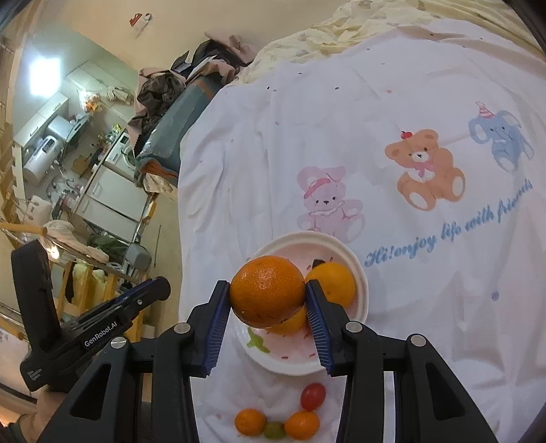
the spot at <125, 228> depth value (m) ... 2.132
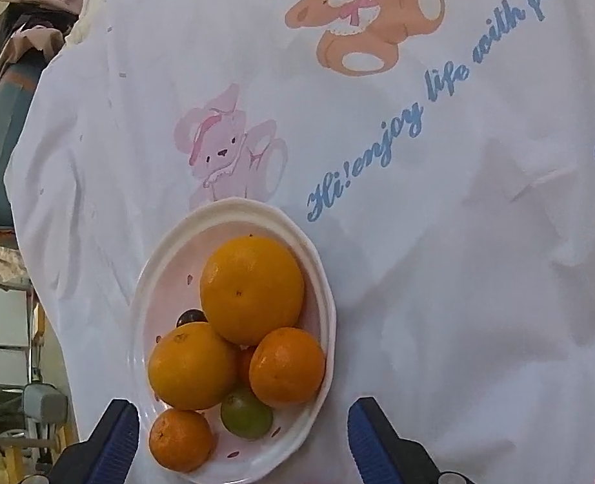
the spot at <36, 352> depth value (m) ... 2.061
